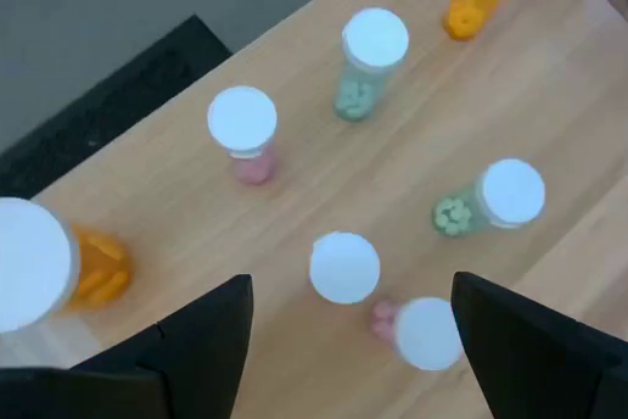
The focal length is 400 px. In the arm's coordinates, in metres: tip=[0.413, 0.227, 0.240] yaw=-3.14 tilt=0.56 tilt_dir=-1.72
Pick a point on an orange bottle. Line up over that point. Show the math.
Orange bottle: pixel (460, 26)
Spot straight below the gripper: (336, 294)
Error right in the image ≈ 0.078 m
Error up in the image ≈ 0.151 m
Image right, in the arm's axes = (cos(yaw), sin(yaw)) = (cos(-3.14), sin(-3.14)) = (-1.000, -0.002)
Image up, in the arm's axes = (-sin(yaw), cos(yaw)) = (0.002, -1.000)
Move = error right · image right + error up · image up = 0.078 · (-1.000, -0.002) + 0.151 · (0.002, -1.000) = (-0.078, -0.151) m
Goal = tip + move = (0.413, 0.227) + (-0.078, -0.151) = (0.335, 0.076) m
Distance to move = √((-0.078)² + (-0.151)²) = 0.170 m
Already lined up (within 0.02 m)? 0.170 ≥ 0.02, so no
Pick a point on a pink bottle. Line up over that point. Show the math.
Pink bottle: pixel (241, 113)
Spot straight below the gripper: (336, 294)
Error right in the image ≈ -0.037 m
Error up in the image ≈ 0.067 m
Image right, in the arm's axes = (cos(yaw), sin(yaw)) = (cos(-3.14), sin(-3.14)) = (-1.000, -0.002)
Image up, in the arm's axes = (-sin(yaw), cos(yaw)) = (0.002, -1.000)
Move = error right · image right + error up · image up = -0.037 · (-1.000, -0.002) + 0.067 · (0.002, -1.000) = (0.037, -0.067) m
Goal = tip + move = (0.413, 0.227) + (0.037, -0.067) = (0.450, 0.160) m
Distance to move = √(0.037² + (-0.067)²) = 0.077 m
Already lined up (within 0.02 m)? 0.077 ≥ 0.02, so no
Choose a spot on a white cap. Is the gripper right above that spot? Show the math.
White cap: pixel (3, 257)
Spot straight below the gripper: (336, 294)
Error right in the image ≈ -0.112 m
Error up in the image ≈ 0.011 m
Image right, in the arm's axes = (cos(yaw), sin(yaw)) = (cos(-3.14), sin(-3.14)) = (-1.000, -0.002)
Image up, in the arm's axes = (-sin(yaw), cos(yaw)) = (0.002, -1.000)
Move = error right · image right + error up · image up = -0.112 · (-1.000, -0.002) + 0.011 · (0.002, -1.000) = (0.112, -0.011) m
Goal = tip + move = (0.413, 0.227) + (0.112, -0.011) = (0.525, 0.216) m
Distance to move = √(0.112² + (-0.011)²) = 0.113 m
Lined up (within 0.02 m)? 0.113 ≥ 0.02, so no
